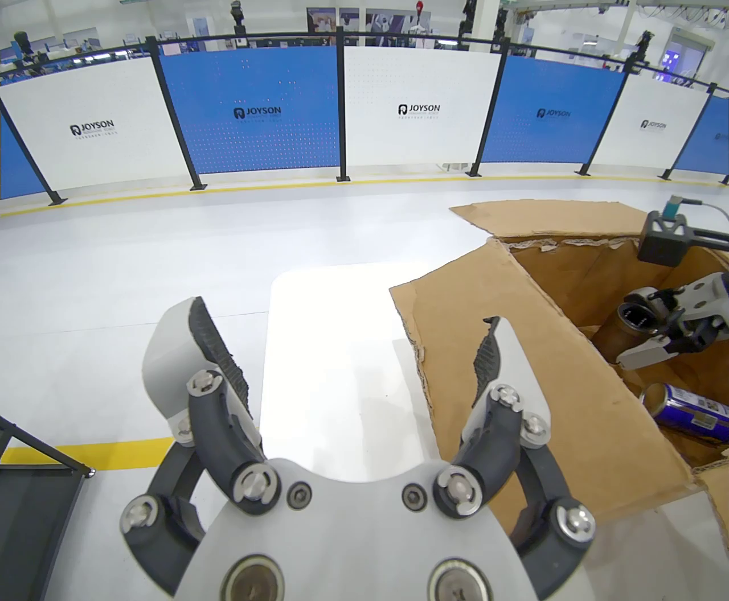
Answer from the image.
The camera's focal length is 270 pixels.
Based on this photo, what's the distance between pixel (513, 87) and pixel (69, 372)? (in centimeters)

approx. 392.2 centimeters

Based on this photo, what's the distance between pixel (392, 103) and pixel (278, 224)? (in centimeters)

approx. 157.8 centimeters

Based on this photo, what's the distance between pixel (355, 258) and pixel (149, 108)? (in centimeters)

approx. 219.9 centimeters

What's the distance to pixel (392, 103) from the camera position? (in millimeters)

approx. 2416 millimeters

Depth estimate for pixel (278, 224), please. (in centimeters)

approx. 206.6 centimeters

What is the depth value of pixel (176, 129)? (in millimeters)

approx. 2252 millimeters

